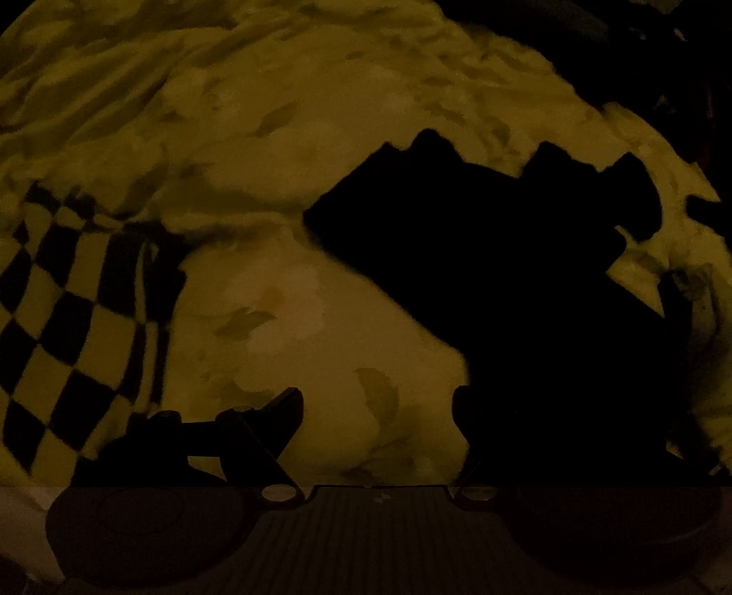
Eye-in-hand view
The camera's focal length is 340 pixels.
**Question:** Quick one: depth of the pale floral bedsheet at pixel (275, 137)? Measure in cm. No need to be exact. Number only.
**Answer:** 24

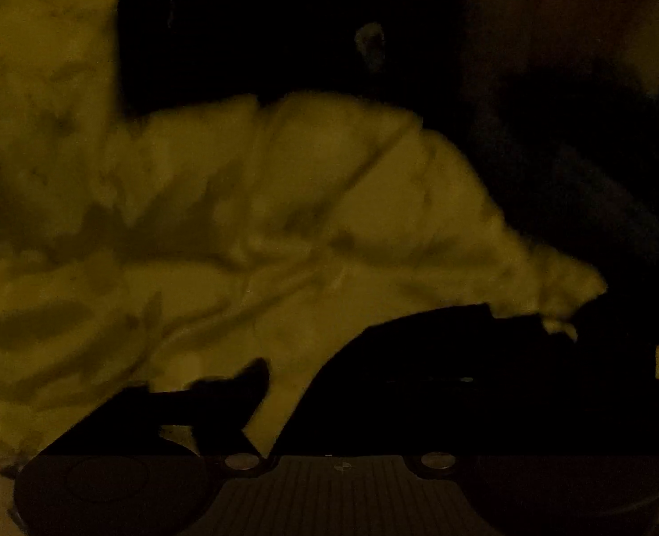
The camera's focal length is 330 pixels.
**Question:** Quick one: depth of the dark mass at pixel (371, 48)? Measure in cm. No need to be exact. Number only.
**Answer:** 26

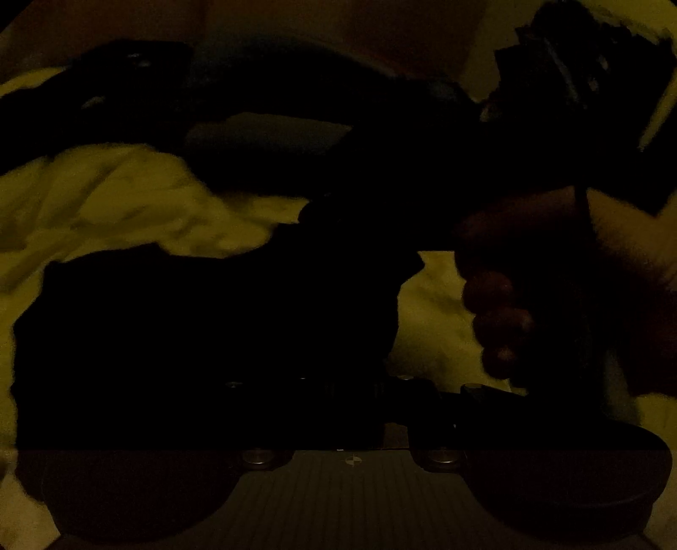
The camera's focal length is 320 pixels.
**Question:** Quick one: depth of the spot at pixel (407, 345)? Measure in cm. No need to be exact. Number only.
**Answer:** 29

